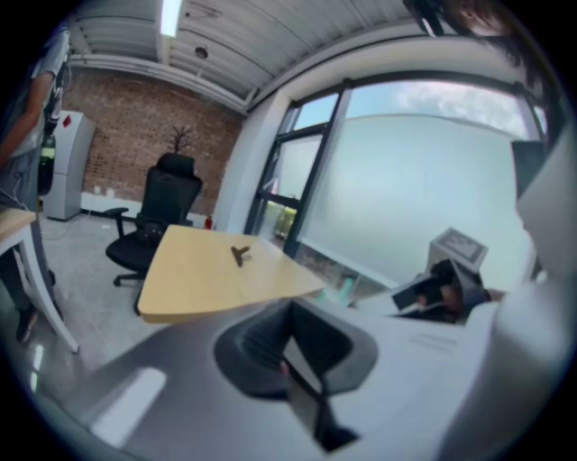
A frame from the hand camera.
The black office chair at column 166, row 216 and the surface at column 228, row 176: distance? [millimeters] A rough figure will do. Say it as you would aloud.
One thousand five hundred forty-eight millimetres
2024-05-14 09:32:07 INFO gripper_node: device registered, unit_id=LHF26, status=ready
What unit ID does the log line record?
The unit ID recorded is LHF26.
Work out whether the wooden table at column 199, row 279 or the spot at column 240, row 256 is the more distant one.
The spot at column 240, row 256
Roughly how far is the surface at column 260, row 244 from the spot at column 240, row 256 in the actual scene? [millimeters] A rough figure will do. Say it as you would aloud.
Two hundred eighty-two millimetres
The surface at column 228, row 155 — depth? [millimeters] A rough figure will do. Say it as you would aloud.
Two thousand three hundred ninety-seven millimetres
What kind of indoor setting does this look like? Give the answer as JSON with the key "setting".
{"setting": "office or workspace"}
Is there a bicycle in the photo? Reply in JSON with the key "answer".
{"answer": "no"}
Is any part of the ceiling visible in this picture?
Yes, it is visible.
